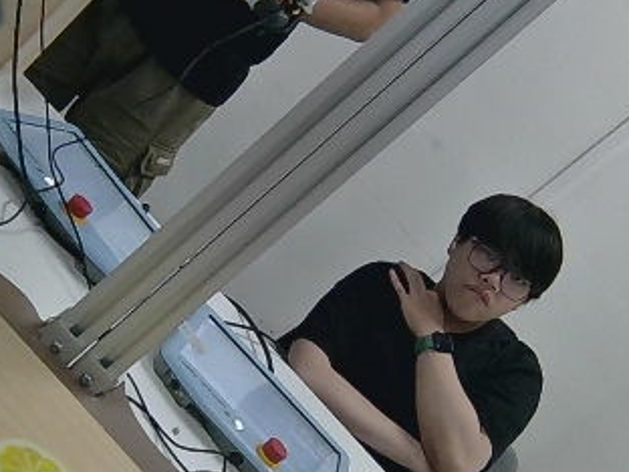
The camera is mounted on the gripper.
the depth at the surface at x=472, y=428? approx. 1.61 m
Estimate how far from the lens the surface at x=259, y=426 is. approx. 1.10 m
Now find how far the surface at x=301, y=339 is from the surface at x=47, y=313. approx. 0.80 m
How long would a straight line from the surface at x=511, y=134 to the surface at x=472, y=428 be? approx. 1.12 m
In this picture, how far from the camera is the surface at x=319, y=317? approx. 1.75 m
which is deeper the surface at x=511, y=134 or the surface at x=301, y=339 the surface at x=511, y=134
